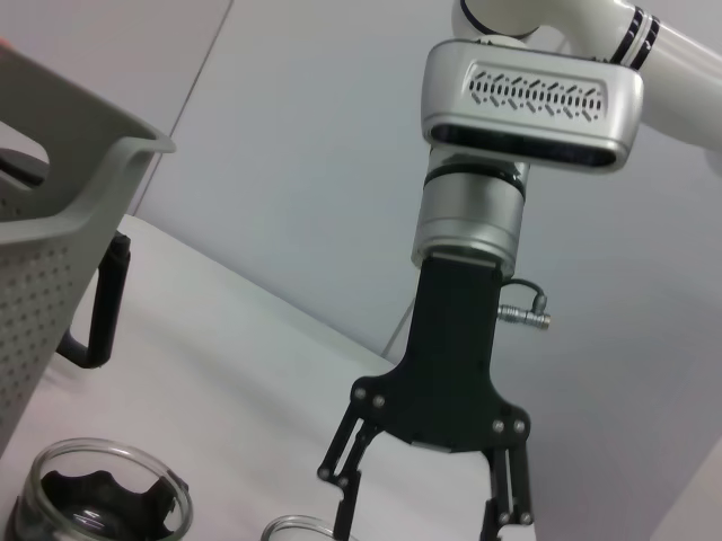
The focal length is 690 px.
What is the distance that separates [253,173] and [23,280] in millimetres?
658

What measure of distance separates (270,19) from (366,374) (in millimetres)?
463

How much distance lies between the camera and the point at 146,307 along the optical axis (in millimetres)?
651

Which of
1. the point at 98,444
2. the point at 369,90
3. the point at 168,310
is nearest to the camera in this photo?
the point at 98,444

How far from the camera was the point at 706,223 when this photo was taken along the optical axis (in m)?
0.806

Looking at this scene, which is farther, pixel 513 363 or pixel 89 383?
pixel 513 363

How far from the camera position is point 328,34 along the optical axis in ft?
2.838

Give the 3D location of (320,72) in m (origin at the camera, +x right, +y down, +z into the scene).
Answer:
(-0.041, -0.257, 0.874)

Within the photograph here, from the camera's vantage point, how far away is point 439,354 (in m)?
0.325

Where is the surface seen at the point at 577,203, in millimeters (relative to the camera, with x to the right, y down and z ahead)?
(269, -87, 831)

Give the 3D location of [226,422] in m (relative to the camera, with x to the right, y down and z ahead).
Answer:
(-0.096, 0.111, 0.522)

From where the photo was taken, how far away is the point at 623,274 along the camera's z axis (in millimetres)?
832

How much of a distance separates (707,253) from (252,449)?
1.952 feet

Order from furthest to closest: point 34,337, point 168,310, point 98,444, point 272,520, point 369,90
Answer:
point 369,90 > point 168,310 > point 272,520 > point 98,444 > point 34,337

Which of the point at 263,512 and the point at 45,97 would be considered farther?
the point at 263,512

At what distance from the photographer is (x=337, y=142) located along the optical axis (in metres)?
0.882

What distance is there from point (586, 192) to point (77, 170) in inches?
24.79

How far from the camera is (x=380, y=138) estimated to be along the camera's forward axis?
87.1cm

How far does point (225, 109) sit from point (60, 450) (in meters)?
0.650

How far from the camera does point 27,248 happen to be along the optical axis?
25.6cm

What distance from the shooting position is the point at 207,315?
0.713 metres

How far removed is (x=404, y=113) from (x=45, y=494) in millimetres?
670

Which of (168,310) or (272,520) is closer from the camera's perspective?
(272,520)
